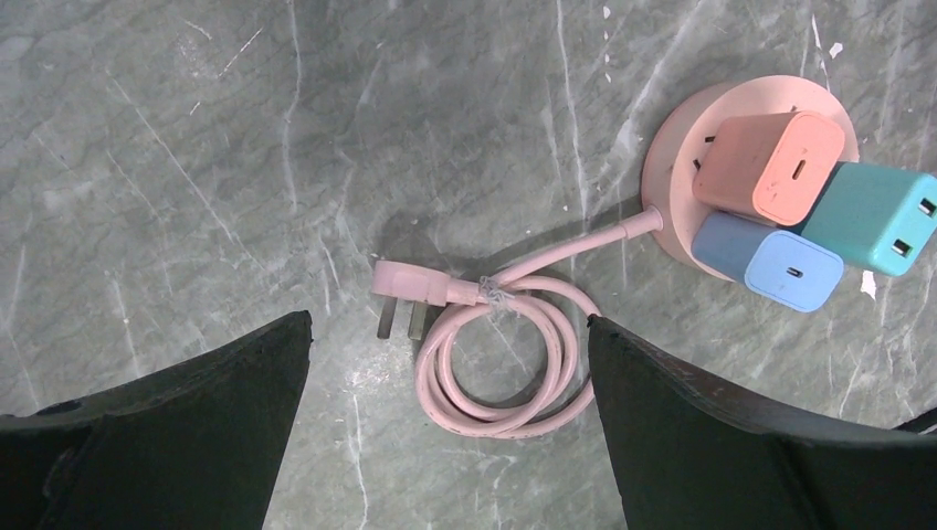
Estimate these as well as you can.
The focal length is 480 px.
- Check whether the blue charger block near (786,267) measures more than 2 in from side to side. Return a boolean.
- false
